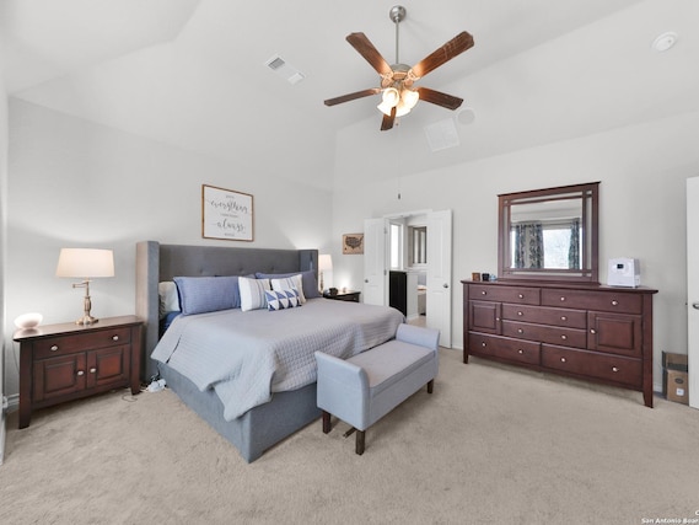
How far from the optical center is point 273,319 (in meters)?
2.61

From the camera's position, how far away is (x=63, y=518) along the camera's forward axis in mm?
1380

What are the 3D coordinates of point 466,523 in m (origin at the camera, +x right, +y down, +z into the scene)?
(0.56, 1.25, 1.35)

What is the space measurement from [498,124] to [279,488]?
4007 mm

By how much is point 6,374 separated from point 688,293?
5.75 metres

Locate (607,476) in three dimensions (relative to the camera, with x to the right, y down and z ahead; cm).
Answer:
(150, 125, 162)

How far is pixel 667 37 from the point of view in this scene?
7.20 feet

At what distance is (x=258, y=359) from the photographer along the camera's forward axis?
1.79m

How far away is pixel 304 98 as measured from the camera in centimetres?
343

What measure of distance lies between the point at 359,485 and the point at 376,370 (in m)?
0.68

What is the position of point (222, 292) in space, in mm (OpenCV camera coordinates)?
(-1382, 324, 3115)

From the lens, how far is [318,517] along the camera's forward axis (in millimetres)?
1383

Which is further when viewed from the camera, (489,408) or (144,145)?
(144,145)

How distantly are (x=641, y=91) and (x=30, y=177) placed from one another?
5514mm

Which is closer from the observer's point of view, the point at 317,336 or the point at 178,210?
the point at 317,336

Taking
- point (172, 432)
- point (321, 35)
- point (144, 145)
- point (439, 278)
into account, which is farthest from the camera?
point (439, 278)

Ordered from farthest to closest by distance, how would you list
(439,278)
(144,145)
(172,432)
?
1. (439,278)
2. (144,145)
3. (172,432)

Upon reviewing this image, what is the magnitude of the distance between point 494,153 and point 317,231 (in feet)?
9.93

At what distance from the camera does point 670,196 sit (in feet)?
8.77

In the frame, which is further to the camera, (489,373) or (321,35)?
(489,373)

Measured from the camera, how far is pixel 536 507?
4.66 feet

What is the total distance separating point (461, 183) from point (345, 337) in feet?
9.49

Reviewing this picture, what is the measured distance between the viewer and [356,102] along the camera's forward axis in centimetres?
359
